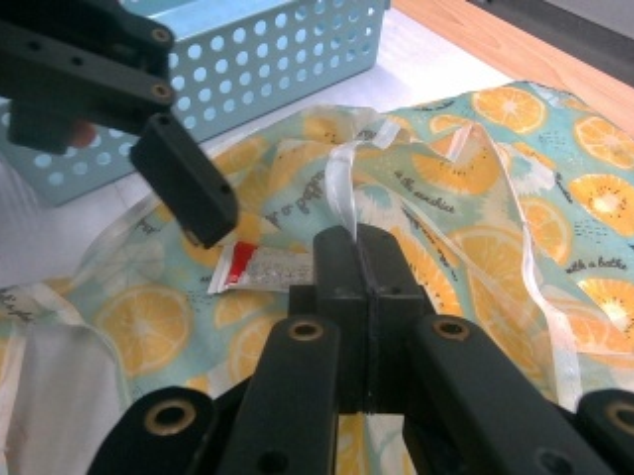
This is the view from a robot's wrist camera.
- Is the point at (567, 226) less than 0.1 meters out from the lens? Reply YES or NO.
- NO
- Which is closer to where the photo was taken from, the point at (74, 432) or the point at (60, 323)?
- the point at (74, 432)
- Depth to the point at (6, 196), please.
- approx. 0.279 meters
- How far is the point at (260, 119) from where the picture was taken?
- approx. 0.319 meters
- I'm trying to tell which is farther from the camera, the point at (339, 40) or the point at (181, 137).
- the point at (339, 40)
